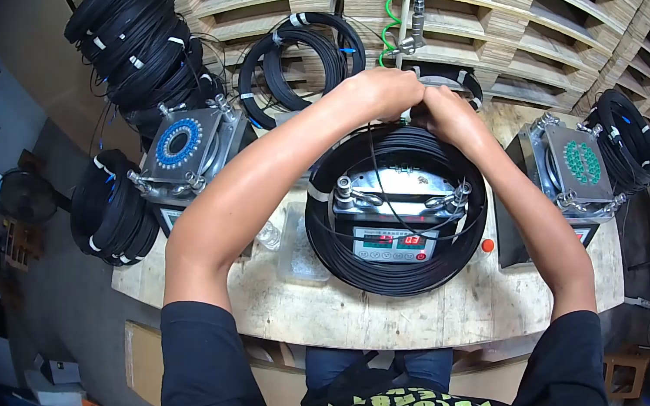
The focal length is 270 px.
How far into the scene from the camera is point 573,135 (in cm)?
37.3

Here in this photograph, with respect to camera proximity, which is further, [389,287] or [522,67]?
[522,67]

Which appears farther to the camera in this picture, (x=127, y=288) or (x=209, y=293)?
(x=127, y=288)

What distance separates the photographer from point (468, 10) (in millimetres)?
626

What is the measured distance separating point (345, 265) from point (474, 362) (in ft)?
2.970

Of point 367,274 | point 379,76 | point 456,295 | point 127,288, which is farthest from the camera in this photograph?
point 127,288

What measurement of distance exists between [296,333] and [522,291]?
0.582 m

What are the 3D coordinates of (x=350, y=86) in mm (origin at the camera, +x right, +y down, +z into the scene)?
(25, -124, 265)

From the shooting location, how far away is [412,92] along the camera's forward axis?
0.301m

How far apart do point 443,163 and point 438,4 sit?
704 mm

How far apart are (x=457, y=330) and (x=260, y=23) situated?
1062mm

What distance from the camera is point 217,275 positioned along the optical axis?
0.238 meters

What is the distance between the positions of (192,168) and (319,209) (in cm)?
25.6

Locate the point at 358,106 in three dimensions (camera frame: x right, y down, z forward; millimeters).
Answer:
(34, -99, 262)

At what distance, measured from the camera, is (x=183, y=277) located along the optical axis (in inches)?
8.35

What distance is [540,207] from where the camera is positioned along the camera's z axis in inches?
9.92

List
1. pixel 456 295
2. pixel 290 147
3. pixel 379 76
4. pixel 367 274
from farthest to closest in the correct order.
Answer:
pixel 456 295 > pixel 367 274 > pixel 379 76 > pixel 290 147

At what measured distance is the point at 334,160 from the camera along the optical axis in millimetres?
398

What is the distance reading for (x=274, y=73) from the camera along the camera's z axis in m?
0.774

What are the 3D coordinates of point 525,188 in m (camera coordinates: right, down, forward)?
(0.246, -0.014, 0.261)

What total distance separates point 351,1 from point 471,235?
682 mm

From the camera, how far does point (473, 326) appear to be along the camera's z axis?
20.44 inches

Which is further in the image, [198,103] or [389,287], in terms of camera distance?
[198,103]
